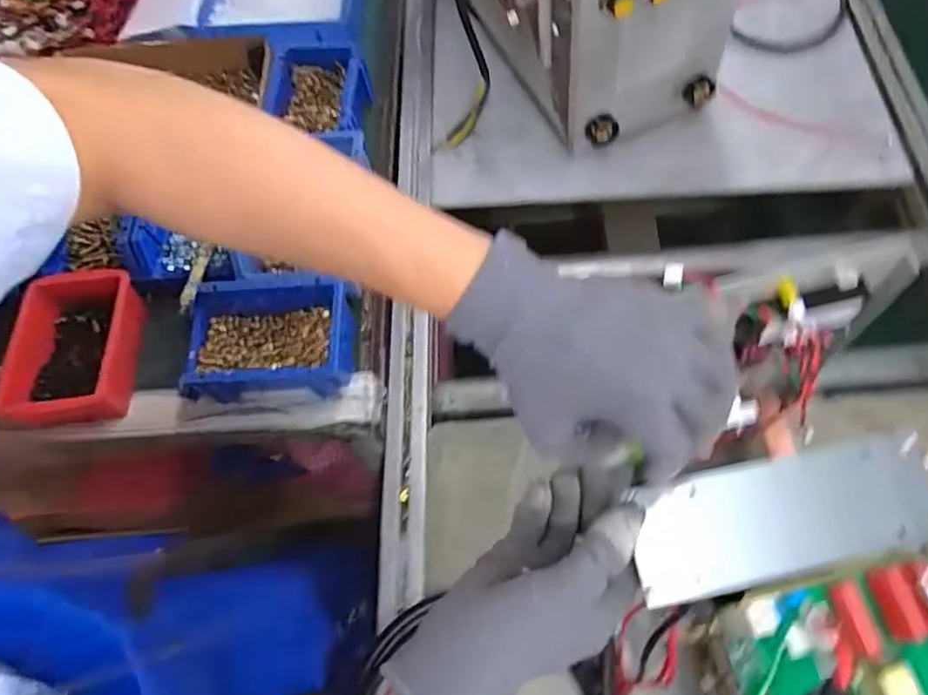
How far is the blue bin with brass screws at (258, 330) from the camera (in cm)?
61.0
